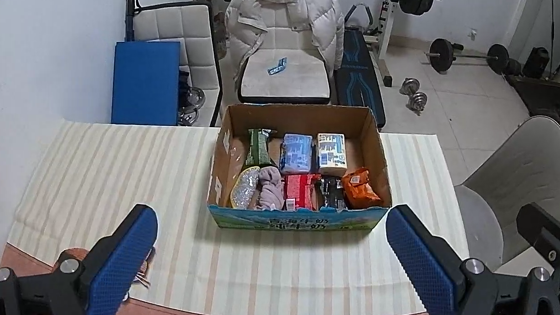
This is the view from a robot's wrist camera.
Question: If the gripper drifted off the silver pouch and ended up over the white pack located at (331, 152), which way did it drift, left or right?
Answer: right

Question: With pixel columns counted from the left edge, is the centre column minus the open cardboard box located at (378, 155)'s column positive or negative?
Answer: negative

